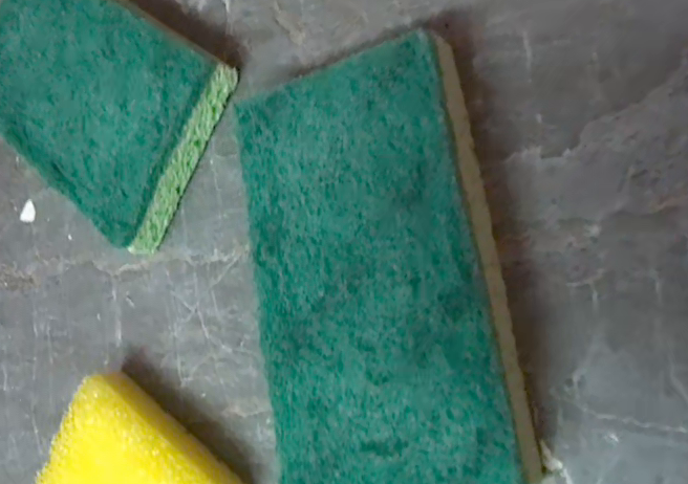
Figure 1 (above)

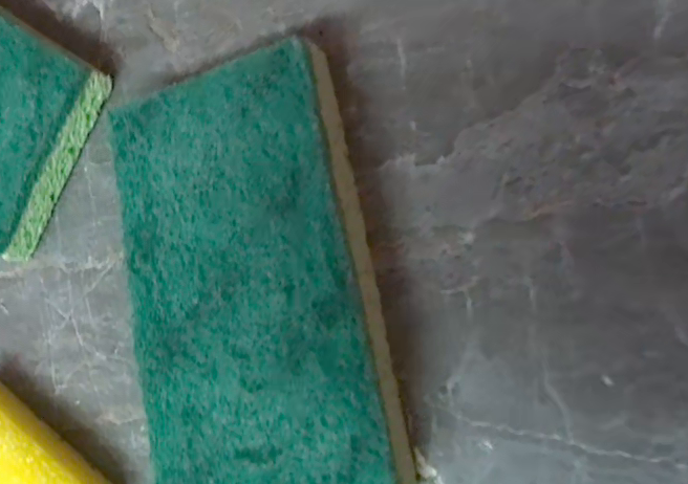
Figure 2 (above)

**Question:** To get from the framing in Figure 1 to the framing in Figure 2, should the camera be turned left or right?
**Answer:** Right

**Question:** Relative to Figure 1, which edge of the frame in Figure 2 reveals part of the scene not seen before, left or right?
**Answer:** Right

